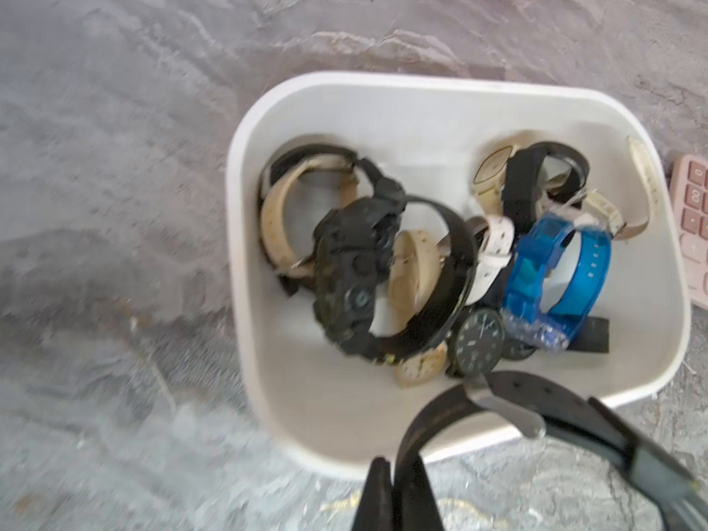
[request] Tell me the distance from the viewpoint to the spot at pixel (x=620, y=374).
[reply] Looking through the camera, the spot at pixel (x=620, y=374) is about 0.191 m away.
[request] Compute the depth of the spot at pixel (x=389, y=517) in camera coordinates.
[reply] In camera coordinates, the spot at pixel (x=389, y=517) has a depth of 0.072 m.
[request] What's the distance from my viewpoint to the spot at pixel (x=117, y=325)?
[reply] The distance from the camera to the spot at pixel (x=117, y=325) is 0.197 m.
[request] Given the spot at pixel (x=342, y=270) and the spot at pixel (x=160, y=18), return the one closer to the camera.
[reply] Comparing how far the spot at pixel (x=342, y=270) and the spot at pixel (x=160, y=18) are from the camera, the nearer is the spot at pixel (x=342, y=270).
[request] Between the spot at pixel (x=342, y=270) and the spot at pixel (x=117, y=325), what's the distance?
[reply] The segment joining the spot at pixel (x=342, y=270) and the spot at pixel (x=117, y=325) has a length of 0.126 m.
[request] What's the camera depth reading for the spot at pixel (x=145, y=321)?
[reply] The z-distance from the camera to the spot at pixel (x=145, y=321) is 0.199 m.
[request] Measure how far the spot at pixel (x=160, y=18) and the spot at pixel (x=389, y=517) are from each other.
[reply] Taking depth into account, the spot at pixel (x=160, y=18) and the spot at pixel (x=389, y=517) are 0.257 m apart.
